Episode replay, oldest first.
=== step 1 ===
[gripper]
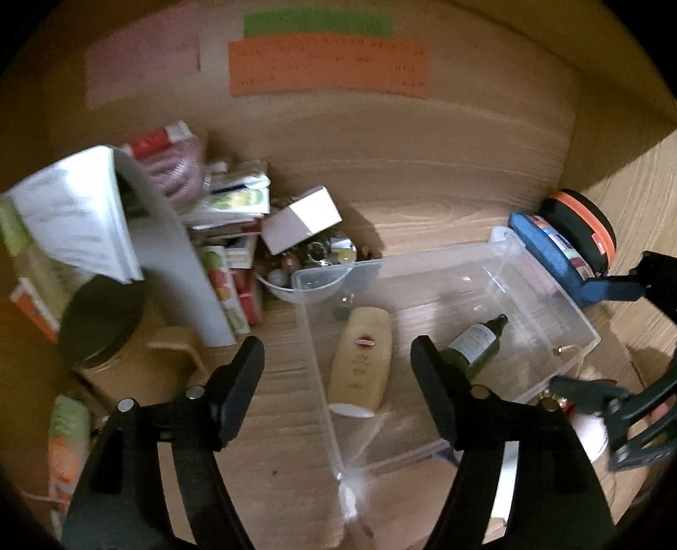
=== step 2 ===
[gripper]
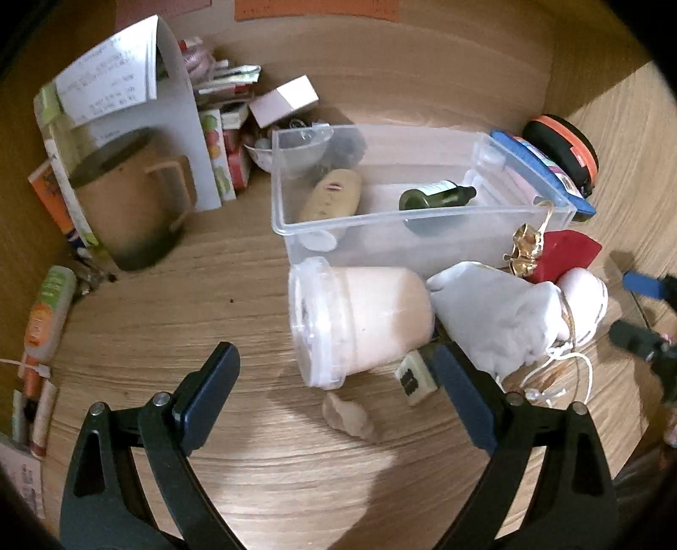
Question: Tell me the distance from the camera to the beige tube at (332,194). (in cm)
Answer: 22.6

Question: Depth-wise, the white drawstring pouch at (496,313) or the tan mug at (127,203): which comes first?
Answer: white drawstring pouch

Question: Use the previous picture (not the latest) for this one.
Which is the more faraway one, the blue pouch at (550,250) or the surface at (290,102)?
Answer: blue pouch at (550,250)

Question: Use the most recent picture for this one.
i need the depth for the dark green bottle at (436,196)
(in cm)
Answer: 20.6

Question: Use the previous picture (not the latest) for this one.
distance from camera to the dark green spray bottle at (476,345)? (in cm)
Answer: 19.4

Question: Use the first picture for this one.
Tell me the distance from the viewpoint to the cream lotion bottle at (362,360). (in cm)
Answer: 20.5

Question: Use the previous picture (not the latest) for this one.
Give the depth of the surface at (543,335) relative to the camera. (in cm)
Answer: 24.5

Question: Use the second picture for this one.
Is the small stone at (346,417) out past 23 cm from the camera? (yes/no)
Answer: no

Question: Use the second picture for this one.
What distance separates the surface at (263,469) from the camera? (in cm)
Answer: 11.0

